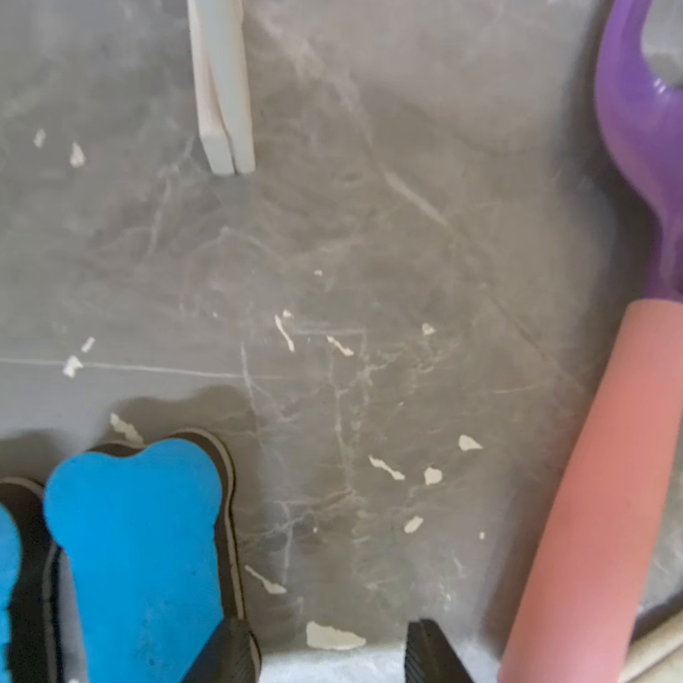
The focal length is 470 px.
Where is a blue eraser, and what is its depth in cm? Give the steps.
Location: (137, 510)
Endpoints: (80, 618), (239, 590)
Size in the image = sqrt((239 - 80)^2 + (618 - 590)^2) = 161 px
Actual size: about 3.5 cm
Distance from the camera = focal length * actual size / size in the image = 470 * 3.5 / 161 = 10.2 cm
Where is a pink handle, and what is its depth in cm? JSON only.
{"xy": [575, 620], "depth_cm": 11.5}
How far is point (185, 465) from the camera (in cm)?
10.5
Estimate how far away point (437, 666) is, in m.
0.079
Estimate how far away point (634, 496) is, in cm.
11.5
